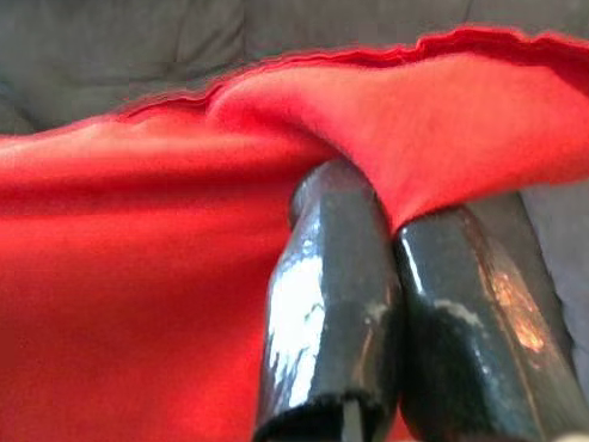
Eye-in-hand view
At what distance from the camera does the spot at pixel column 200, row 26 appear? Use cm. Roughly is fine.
Around 92 centimetres
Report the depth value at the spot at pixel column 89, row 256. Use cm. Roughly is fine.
Around 10 centimetres
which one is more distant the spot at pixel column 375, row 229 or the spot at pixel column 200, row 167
The spot at pixel column 200, row 167
